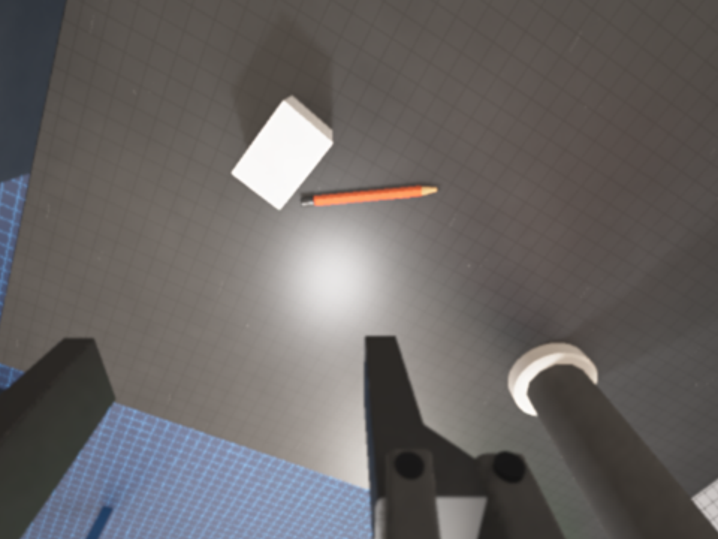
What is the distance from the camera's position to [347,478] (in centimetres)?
53.0

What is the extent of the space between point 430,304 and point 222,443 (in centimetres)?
134.4

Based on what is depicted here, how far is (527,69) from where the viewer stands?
1.085 feet

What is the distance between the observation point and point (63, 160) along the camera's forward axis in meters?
0.336

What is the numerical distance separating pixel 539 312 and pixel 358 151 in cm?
25.3

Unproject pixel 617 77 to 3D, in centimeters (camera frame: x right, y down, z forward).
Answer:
(20.8, -15.5, 33.8)

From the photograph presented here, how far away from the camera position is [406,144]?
35.0 cm

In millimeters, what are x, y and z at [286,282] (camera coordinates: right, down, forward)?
(-72, 13, 400)

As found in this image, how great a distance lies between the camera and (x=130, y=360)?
0.429 metres

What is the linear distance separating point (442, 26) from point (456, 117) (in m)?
0.068

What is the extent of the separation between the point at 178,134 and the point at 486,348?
1.218ft

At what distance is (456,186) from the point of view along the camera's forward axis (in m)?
0.369

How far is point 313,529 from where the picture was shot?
5.638ft

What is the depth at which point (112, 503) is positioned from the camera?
5.190 feet
